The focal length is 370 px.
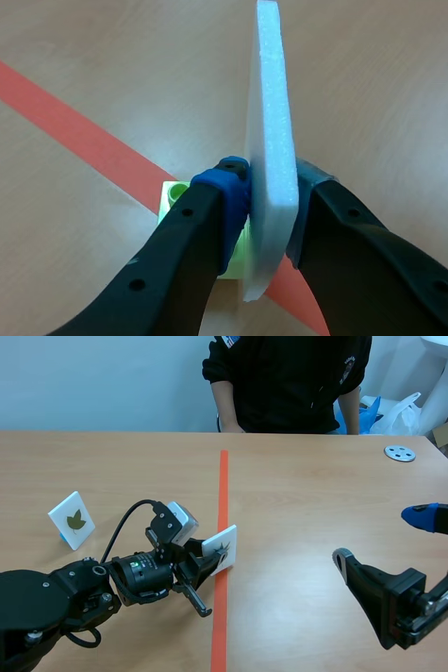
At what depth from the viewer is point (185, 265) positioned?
2.92 inches

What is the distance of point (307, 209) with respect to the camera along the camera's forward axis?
97mm

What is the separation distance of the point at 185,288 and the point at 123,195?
0.326 feet

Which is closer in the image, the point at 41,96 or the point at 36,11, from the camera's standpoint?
the point at 41,96

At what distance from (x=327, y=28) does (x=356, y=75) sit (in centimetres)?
4.5

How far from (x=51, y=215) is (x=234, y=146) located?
0.09 meters

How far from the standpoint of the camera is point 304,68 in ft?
0.70

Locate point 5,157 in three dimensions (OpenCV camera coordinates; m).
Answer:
(-0.104, -0.005, 0.178)

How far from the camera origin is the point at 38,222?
0.522 ft

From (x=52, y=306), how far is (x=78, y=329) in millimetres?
99

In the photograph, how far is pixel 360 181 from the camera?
6.73 inches

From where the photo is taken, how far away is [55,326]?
0.14 m

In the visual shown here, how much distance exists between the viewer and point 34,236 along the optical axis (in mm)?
156

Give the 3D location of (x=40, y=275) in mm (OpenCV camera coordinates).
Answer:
(-72, 42, 147)

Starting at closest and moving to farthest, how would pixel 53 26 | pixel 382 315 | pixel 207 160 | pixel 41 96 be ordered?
pixel 382 315 → pixel 207 160 → pixel 41 96 → pixel 53 26

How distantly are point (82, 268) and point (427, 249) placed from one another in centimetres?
14.1

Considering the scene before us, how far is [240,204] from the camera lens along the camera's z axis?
106mm

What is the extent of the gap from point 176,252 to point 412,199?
5.20 inches

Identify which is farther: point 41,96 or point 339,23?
point 339,23

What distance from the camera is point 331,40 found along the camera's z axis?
226mm

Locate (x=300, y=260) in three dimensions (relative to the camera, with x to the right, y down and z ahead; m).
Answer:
(0.022, 0.026, 0.105)

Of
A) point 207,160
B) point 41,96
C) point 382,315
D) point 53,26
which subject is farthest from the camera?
point 53,26

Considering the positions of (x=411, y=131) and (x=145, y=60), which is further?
(x=145, y=60)
